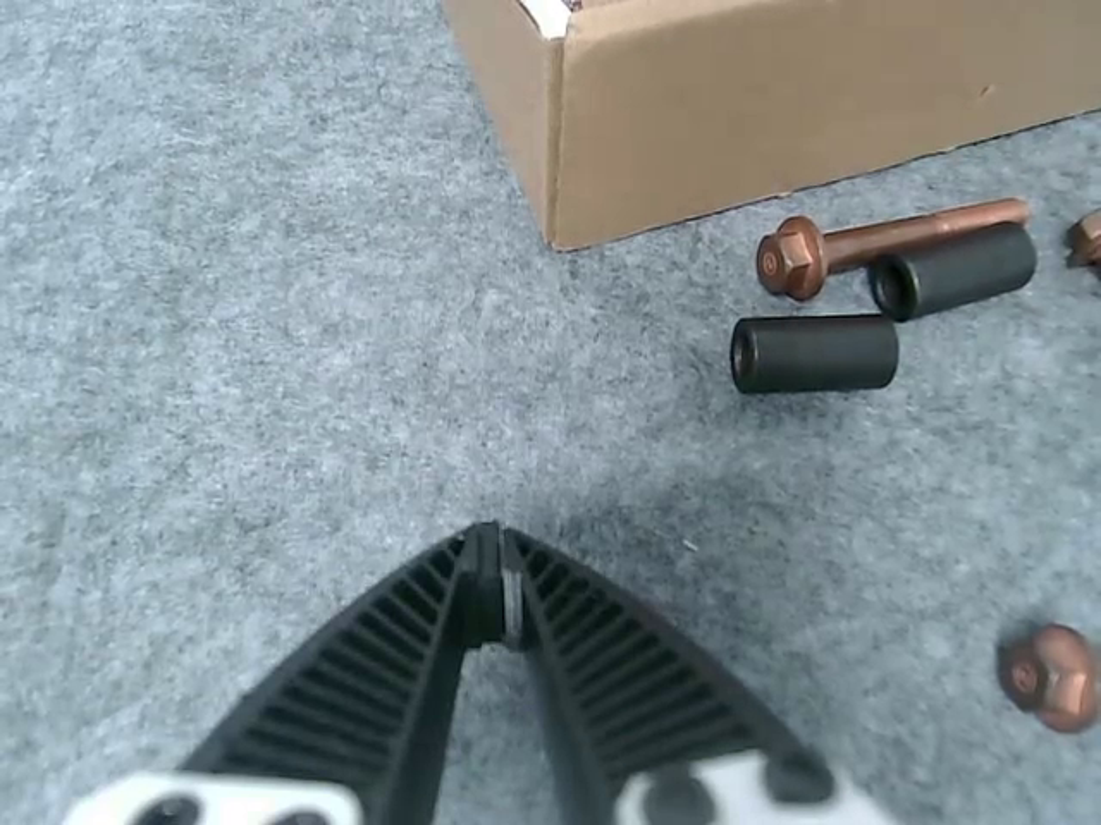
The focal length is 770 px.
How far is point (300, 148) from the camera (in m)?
0.215
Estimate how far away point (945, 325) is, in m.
0.199
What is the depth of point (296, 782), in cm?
7.7
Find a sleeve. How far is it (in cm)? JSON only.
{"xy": [812, 353], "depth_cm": 17.7}
